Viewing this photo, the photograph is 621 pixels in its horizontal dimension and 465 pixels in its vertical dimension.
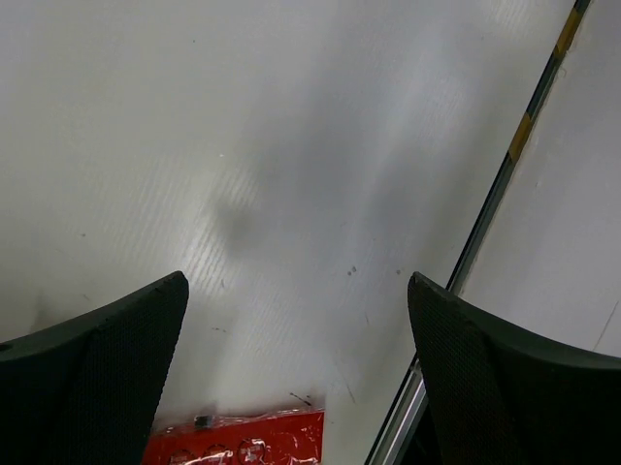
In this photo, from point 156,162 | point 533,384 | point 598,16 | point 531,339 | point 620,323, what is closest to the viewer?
point 533,384

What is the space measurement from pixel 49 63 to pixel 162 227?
0.464 ft

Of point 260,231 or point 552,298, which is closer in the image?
point 260,231

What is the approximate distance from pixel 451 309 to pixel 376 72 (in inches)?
9.81

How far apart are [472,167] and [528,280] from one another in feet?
0.37

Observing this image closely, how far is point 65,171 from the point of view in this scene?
0.930 ft

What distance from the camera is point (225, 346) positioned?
1.029 ft

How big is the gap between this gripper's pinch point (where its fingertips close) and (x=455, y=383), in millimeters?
71

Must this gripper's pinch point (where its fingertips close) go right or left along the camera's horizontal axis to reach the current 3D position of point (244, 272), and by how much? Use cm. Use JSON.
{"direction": "left", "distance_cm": 4.8}

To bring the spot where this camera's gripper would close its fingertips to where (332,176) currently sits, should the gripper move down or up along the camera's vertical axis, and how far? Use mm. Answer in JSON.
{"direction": "up", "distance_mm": 64}

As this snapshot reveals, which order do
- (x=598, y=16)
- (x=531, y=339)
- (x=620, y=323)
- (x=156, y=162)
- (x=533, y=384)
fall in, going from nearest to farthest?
(x=533, y=384)
(x=531, y=339)
(x=156, y=162)
(x=598, y=16)
(x=620, y=323)

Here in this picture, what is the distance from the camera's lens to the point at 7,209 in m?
0.28

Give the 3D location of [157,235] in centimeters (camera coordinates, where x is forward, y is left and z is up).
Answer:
(29.7, 11.9, 0.0)

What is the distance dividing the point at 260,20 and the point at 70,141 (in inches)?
6.66

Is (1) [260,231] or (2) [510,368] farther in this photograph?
(1) [260,231]

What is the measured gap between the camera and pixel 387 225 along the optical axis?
31.8 centimetres

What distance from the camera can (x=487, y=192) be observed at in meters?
0.33

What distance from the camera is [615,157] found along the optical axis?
1.087 ft

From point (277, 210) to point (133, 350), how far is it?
0.690 ft

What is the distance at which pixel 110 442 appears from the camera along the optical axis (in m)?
0.09

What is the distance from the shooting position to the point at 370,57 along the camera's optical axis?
0.30 metres

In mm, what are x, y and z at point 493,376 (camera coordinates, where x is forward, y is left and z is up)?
(77, -37, -29)

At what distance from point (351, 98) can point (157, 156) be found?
158 mm

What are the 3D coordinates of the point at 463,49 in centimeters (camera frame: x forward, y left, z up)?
(30.8, -12.5, 15.2)

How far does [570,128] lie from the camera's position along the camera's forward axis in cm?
32.4

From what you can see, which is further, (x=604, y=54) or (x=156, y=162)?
(x=604, y=54)

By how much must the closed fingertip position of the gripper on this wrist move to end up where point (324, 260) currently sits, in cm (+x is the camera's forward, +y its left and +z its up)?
(16.6, -1.8, -0.3)
